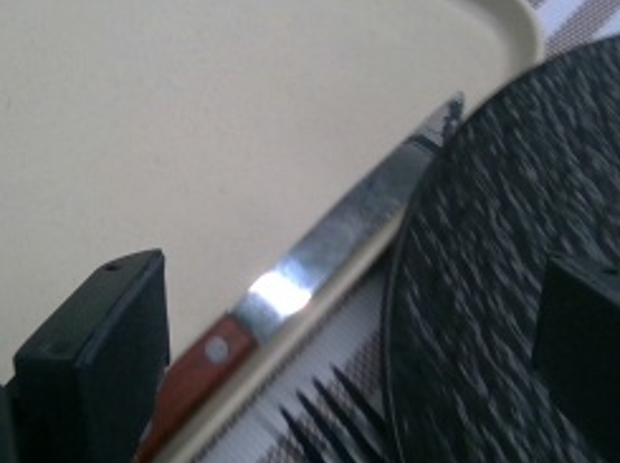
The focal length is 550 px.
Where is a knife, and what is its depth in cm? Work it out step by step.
Position in the image: (277, 297)
Opposite edges: (277, 265), (309, 297)
Size in the image = sqrt((309 - 277)^2 + (297 - 265)^2) = 45 px
True size: about 1.4 cm
Distance from the camera = focal length * true size / size in the image = 550 * 1.4 / 45 = 17.1 cm
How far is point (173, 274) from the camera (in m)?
0.170
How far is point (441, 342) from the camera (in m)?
0.138
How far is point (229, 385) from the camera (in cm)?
15.4
